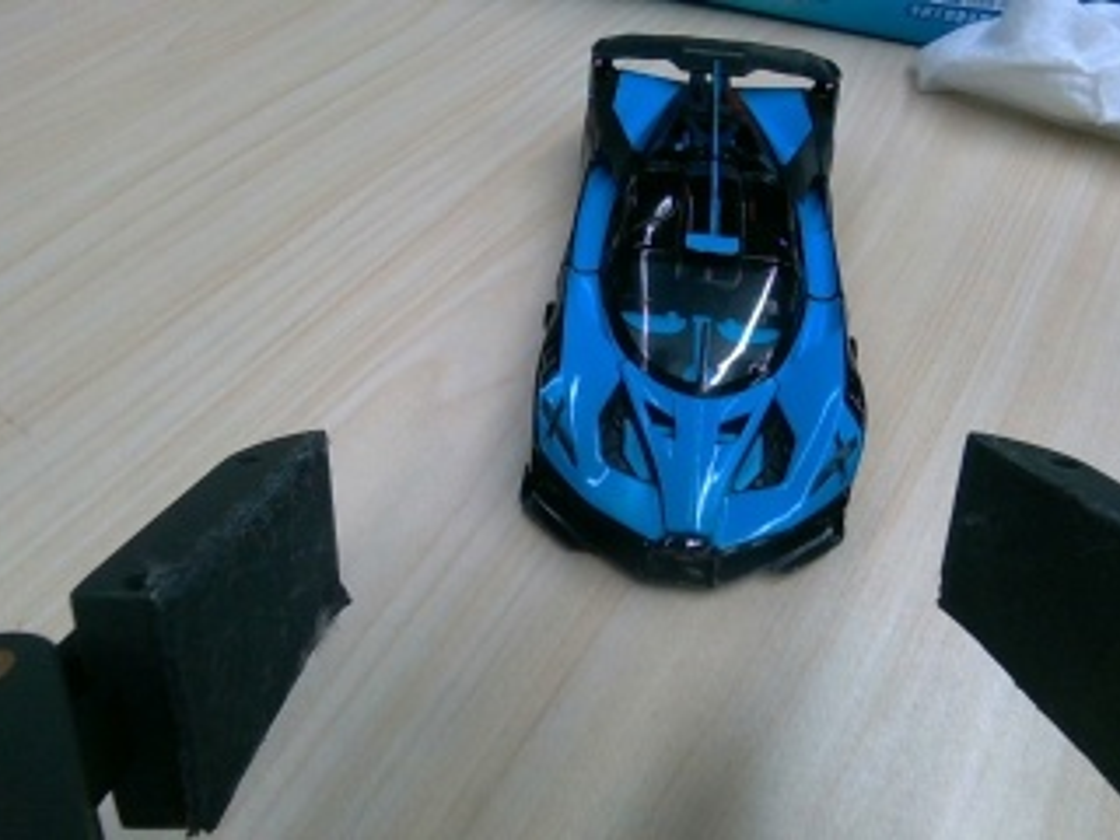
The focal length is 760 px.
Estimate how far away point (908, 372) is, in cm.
18.8
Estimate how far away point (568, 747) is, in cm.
13.6
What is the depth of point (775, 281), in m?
0.166
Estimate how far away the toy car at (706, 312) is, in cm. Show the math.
Physical span: about 6.3 cm
Edges: (556, 294), (844, 329)
Span in the image = sqrt((844 - 556)^2 + (329 - 294)^2) = 290 px
Depth = focal length * physical span / span in the image = 760 * 6.3 / 290 = 16.5 cm
